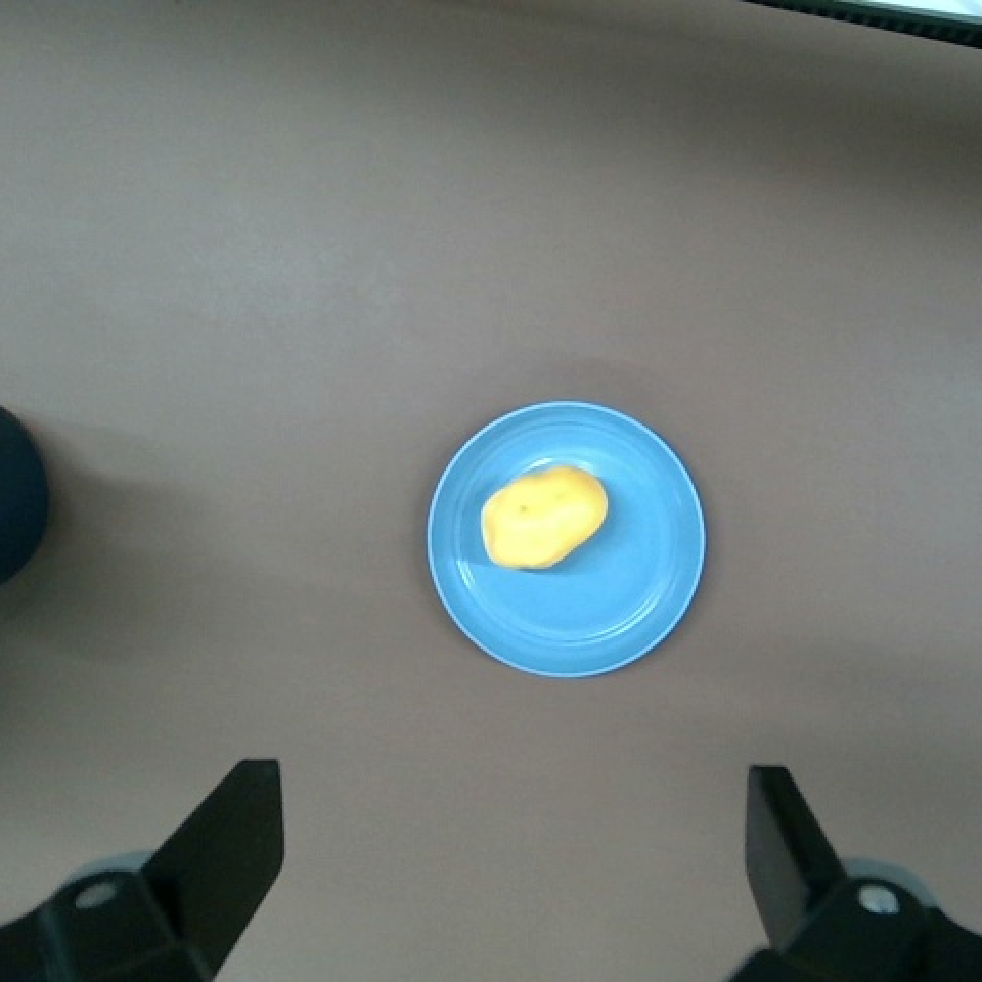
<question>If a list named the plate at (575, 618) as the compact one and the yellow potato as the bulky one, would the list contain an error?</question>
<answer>Yes</answer>
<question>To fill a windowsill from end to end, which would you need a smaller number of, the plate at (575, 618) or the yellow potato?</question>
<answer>The plate</answer>
